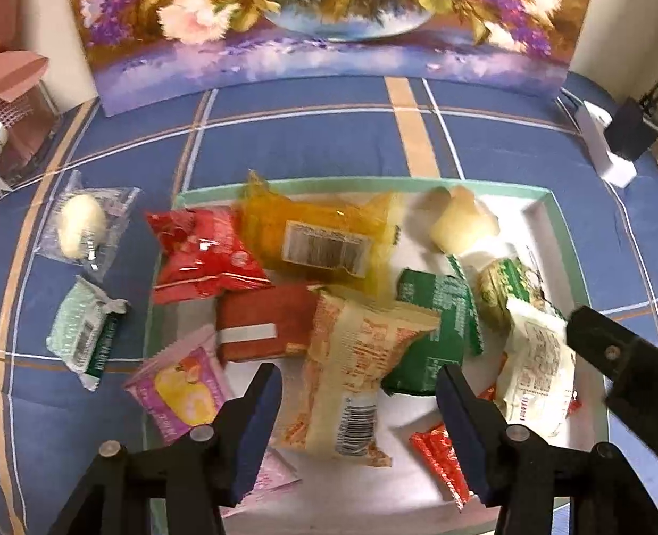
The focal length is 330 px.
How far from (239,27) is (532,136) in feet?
1.092

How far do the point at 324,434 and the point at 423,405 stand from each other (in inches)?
2.83

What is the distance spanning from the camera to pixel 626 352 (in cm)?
6.6

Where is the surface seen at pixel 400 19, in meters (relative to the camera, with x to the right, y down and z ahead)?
(0.067, -0.259, 0.262)

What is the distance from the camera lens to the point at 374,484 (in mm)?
163

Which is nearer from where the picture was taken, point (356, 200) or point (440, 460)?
point (440, 460)

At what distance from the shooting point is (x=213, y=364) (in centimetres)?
16.2

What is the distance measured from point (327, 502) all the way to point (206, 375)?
0.105 metres

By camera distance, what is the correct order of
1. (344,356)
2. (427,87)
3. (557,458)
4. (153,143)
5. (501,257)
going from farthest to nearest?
1. (427,87)
2. (153,143)
3. (501,257)
4. (344,356)
5. (557,458)

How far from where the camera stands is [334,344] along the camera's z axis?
147mm

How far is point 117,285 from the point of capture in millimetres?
225

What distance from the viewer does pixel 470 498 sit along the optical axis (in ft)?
0.502

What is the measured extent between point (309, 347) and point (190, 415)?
0.072 m

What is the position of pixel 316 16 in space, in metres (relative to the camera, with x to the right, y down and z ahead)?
(-0.019, -0.257, 0.261)

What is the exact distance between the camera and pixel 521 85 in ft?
1.017

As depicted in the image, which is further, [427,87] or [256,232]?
[427,87]

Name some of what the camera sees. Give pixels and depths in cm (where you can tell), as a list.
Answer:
- cream-and-orange pack [353, 373]: 14.1 cm
- flower painting [337, 1]
- green-rimmed white tray [544, 195]: 21.8 cm
- pale ball [84, 227]: 20.8 cm

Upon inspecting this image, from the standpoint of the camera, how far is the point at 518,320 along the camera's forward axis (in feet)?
0.553
